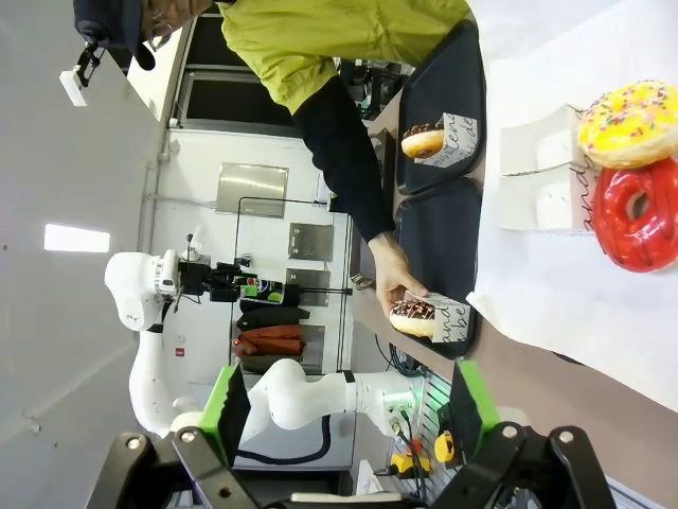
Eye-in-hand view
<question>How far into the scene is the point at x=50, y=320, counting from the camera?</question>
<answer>2.009 m.</answer>
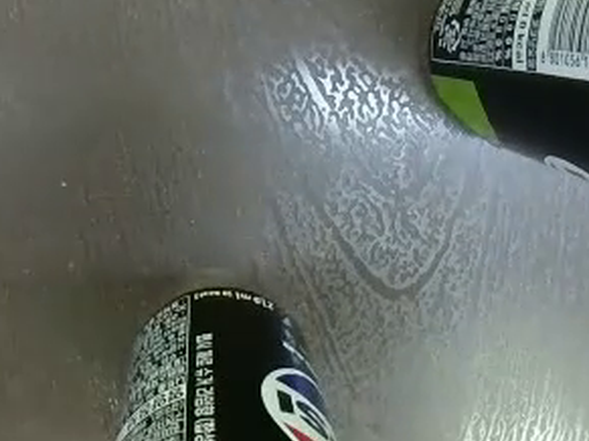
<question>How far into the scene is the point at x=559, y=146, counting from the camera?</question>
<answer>0.134 m.</answer>
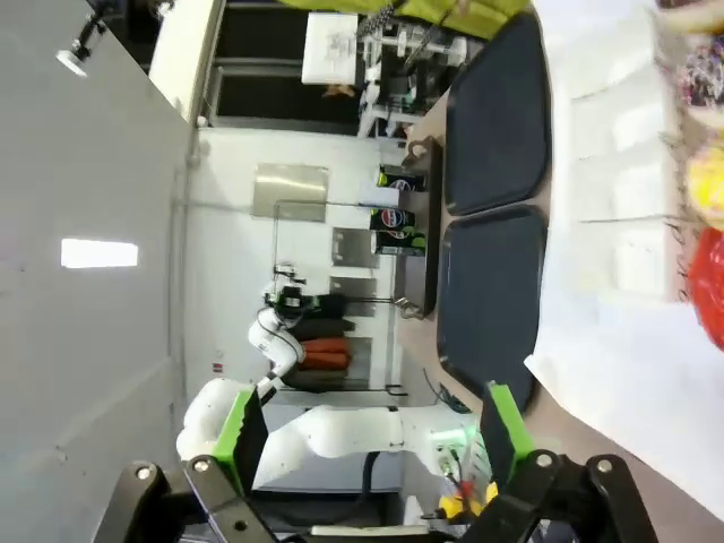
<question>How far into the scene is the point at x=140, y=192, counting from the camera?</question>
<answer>2.876 m.</answer>
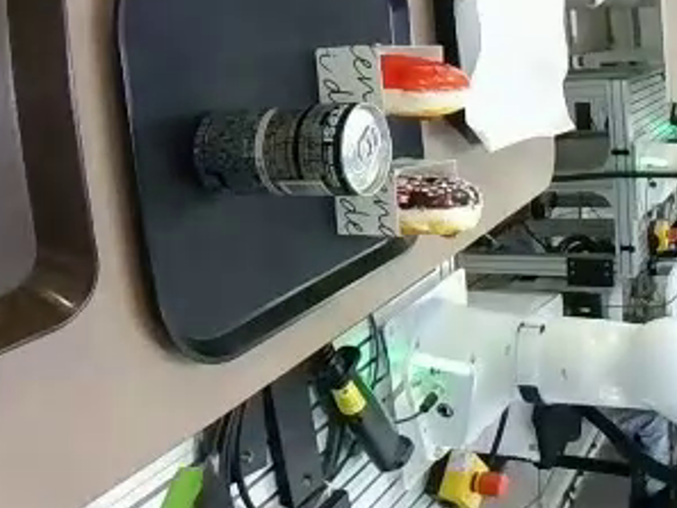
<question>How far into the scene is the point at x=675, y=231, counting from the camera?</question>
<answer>2.653 m.</answer>
